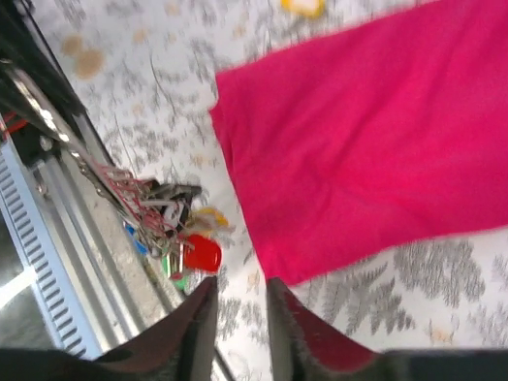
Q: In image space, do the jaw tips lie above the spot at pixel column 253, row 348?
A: Yes.
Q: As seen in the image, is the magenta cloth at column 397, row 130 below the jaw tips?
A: No.
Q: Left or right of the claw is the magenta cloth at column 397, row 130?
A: Right.
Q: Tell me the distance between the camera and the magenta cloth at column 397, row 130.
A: 30.9 centimeters.
